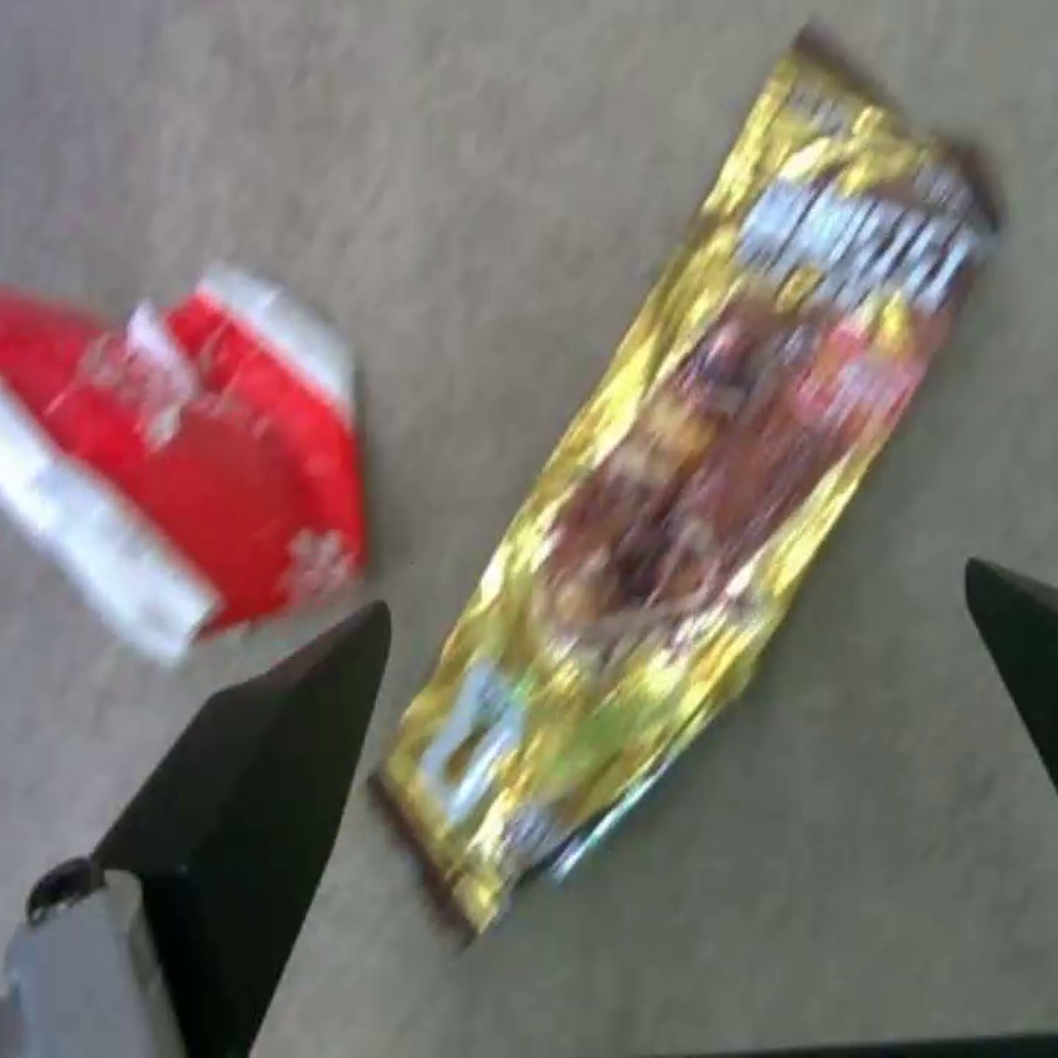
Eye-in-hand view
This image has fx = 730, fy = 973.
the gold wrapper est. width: 7.1 cm
